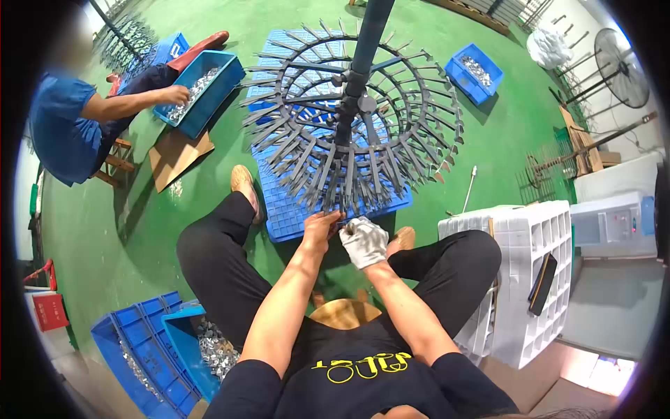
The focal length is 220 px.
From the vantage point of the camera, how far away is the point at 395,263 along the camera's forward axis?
62.0 centimetres

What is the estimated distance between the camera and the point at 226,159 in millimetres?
781

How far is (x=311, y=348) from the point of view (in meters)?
0.346

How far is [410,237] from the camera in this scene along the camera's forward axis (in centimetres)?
78.1

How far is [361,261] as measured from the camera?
1.487 feet

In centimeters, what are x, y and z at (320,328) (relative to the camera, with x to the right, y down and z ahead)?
(-5.1, 24.8, 40.7)

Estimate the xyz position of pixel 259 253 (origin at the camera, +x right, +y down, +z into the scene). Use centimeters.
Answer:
(-31.1, 15.6, 74.1)

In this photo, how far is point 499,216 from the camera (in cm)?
48.8

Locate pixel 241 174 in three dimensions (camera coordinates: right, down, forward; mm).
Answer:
(-385, -137, 736)

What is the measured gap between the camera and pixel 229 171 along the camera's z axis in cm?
76.1

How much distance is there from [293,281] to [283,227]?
27.5 centimetres

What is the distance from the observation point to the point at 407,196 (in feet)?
2.173

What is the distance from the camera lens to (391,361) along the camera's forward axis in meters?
0.233
